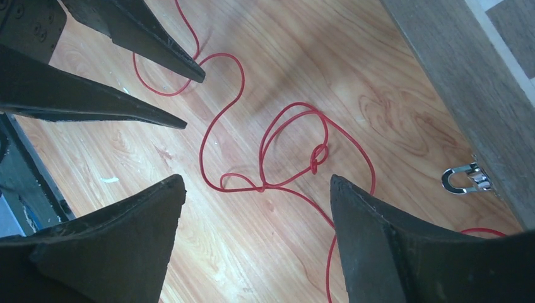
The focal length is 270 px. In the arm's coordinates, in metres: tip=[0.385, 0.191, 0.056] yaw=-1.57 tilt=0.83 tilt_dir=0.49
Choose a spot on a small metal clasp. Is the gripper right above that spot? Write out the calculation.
Small metal clasp: pixel (476, 175)
Going straight down, the gripper lands at: (285, 166)
Error right in the picture ≈ 0.103 m
Error up in the picture ≈ 0.009 m (as if seen from straight overhead; perspective puts the point's pixel below the landing spot)
Picture right, in the arm's axes = (cos(yaw), sin(yaw)) = (cos(-1.57), sin(-1.57)) = (0.001, -1.000)
Picture up, in the arm's axes = (-sin(yaw), cos(yaw)) = (1.000, 0.001)
Move = error right × picture right + error up × picture up = 0.103 × (0.001, -1.000) + 0.009 × (1.000, 0.001) = (0.009, -0.103) m
Target = tip + move = (0.385, 0.191) + (0.009, -0.103) = (0.394, 0.088) m
Distance to move = √(0.009² + (-0.103)²) = 0.103 m
Lined up (within 0.02 m)? 0.103 ≥ 0.02, so no
